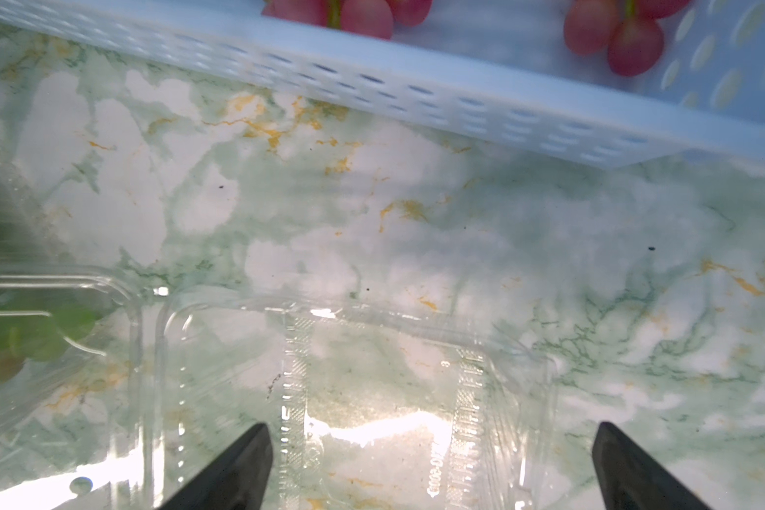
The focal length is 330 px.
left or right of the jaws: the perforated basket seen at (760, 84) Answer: right
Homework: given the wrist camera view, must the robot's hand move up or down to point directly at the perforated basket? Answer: up
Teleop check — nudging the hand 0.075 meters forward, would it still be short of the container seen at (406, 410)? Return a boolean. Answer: false
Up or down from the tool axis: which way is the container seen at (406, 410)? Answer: down
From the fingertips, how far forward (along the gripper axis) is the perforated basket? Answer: 0.021 meters
